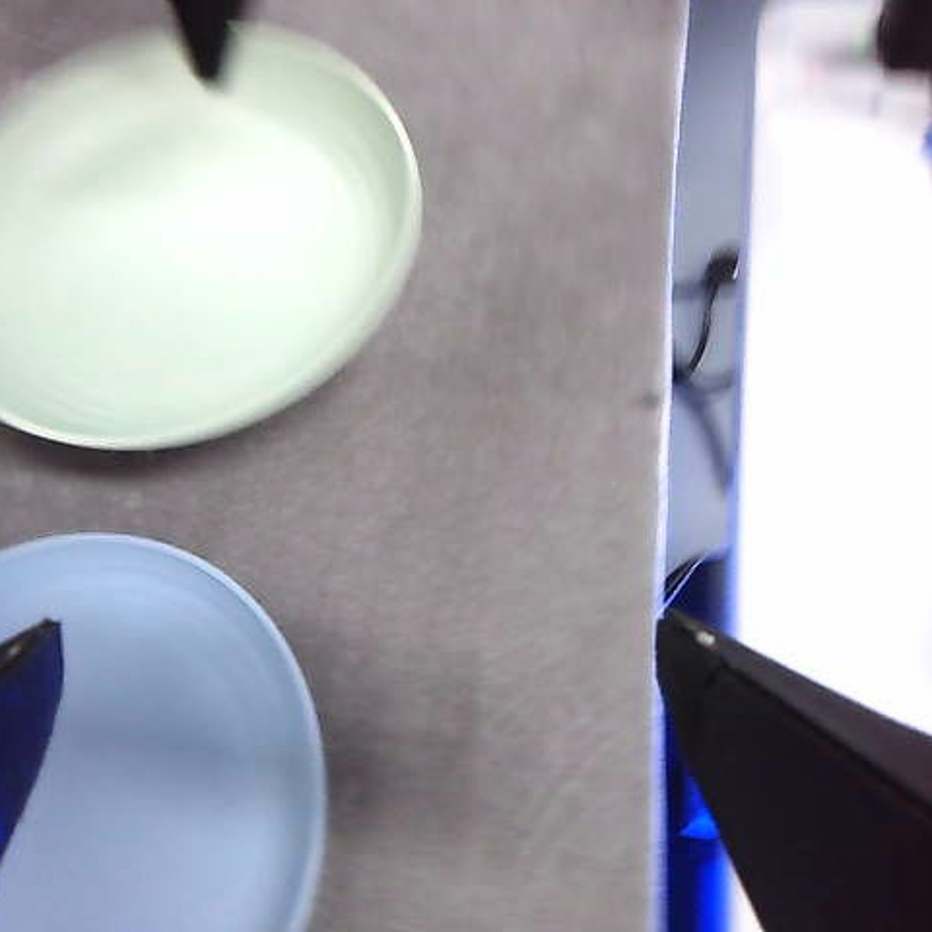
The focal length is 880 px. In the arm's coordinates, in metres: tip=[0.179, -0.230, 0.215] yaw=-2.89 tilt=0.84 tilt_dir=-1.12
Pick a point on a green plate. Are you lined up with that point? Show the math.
Green plate: at (156, 253)
Spot straight below the gripper: (492, 797)
Error right in the image ≈ -0.142 m
Error up in the image ≈ 0.253 m
Image right, in the arm's axes = (cos(yaw), sin(yaw)) = (cos(-2.89), sin(-2.89)) = (-0.969, -0.249)
Image up, in the arm's axes = (-sin(yaw), cos(yaw)) = (0.249, -0.969)
Move = error right × image right + error up × image up = -0.142 × (-0.969, -0.249) + 0.253 × (0.249, -0.969) = (0.201, -0.210) m
New position = tip + move = (0.179, -0.230) + (0.201, -0.210) = (0.380, -0.440) m
Length of the move = √(0.201² + (-0.210)²) = 0.291 m
Lined up (within 0.02 m)? 0.291 ≥ 0.02, so no
